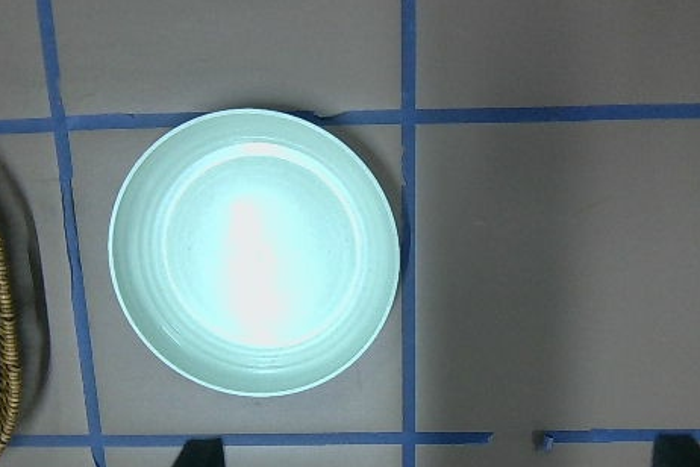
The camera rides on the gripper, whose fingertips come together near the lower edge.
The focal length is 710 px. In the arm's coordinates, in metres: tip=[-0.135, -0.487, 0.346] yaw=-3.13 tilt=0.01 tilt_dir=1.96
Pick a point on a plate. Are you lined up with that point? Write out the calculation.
Plate: at (255, 257)
Going straight down, the gripper lands at: (412, 235)
Offset right in the image: about -0.110 m
Offset up in the image: about -0.014 m
Image right, in the arm's axes = (cos(yaw), sin(yaw)) = (cos(-3.13), sin(-3.13)) = (-1.000, -0.012)
Image up, in the arm's axes = (-sin(yaw), cos(yaw)) = (0.012, -1.000)
Move = offset right * image right + offset up * image up = -0.110 * (-1.000, -0.012) + (-0.014) * (0.012, -1.000) = (0.110, 0.015) m
Target = tip + move = (-0.135, -0.487) + (0.110, 0.015) = (-0.025, -0.472) m
Length of the move = sqrt(0.110^2 + 0.015^2) = 0.111 m
Lined up (within 0.02 m)? 0.111 >= 0.02, so no
